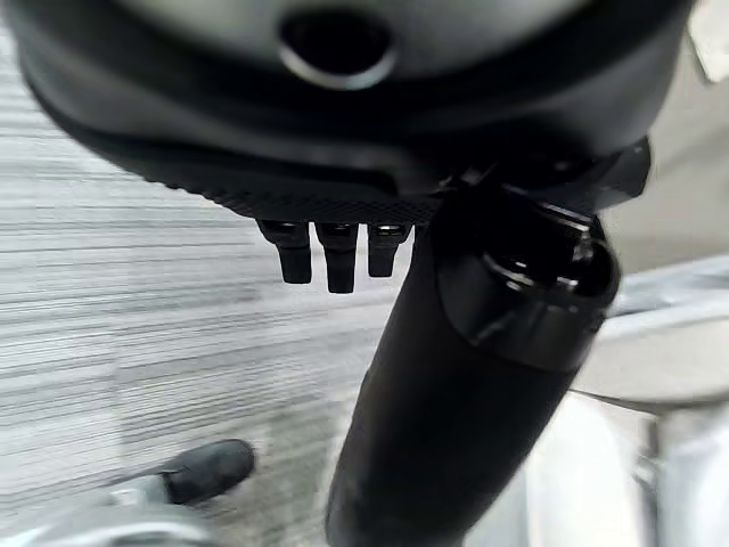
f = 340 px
### Tell me if the point at (436,375) is farther away than the point at (22,215). Reply YES or NO.
NO

### Say how far the point at (165,212) is from the point at (193,182). Answer in centimetres.
54.3 centimetres

### Is the point at (193,182) farther from the camera than the point at (209,223)? Reply YES or NO.
NO

### From the camera, how far is the point at (166,204)? Answer in centimetres.
52.1 centimetres

### please estimate depth for the point at (204,413)
Answer in centimetres.
49.3 centimetres

